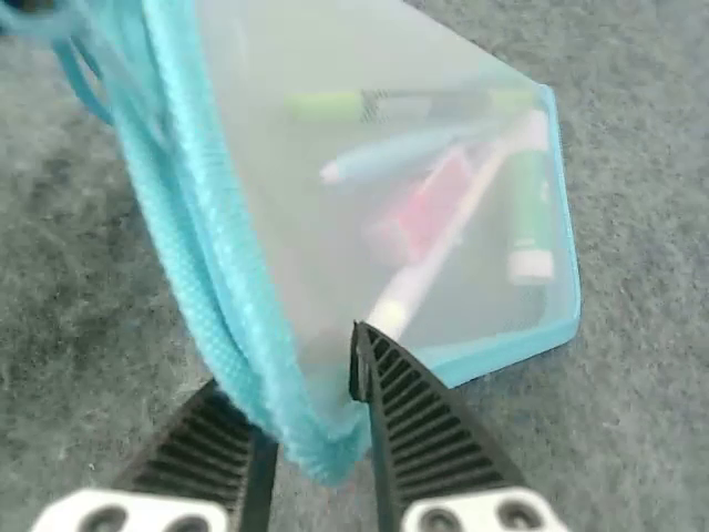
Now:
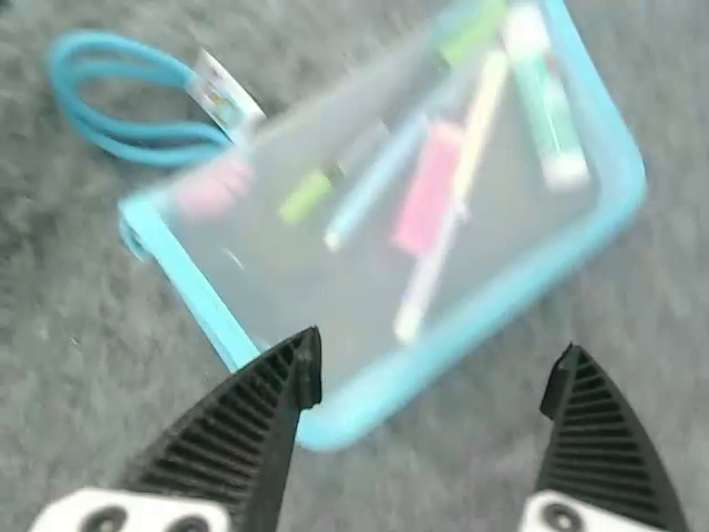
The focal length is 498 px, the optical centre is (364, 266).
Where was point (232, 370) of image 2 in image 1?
hidden
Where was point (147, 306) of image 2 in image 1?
hidden
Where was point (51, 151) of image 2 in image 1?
[119, 253]
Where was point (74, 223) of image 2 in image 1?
[127, 331]
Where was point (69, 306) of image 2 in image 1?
[100, 424]
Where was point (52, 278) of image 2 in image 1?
[89, 390]
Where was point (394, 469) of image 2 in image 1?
out of view
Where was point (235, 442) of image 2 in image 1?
on the gripper
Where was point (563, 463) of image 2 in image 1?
on the gripper
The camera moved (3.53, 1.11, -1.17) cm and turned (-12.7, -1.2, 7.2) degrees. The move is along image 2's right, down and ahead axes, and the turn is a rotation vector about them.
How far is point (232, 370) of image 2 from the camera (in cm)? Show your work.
Same point in image 1: hidden, so can't triangulate
Depth ≈ 22.0 cm
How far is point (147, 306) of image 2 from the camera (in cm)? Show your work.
Same point in image 1: hidden, so can't triangulate
Depth ≈ 21.6 cm
